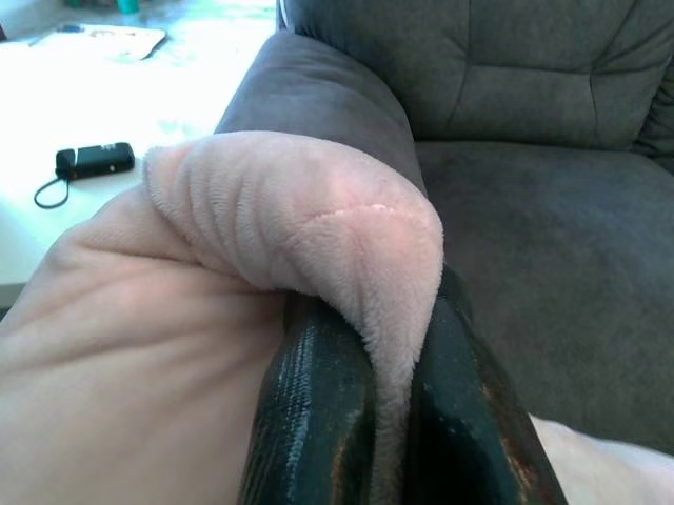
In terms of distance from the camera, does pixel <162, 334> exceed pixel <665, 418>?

Nope.

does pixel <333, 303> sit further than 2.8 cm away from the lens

Yep.

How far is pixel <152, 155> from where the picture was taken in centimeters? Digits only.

10.0

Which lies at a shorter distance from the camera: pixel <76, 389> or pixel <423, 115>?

pixel <76, 389>

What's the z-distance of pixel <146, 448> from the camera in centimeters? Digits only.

8.8

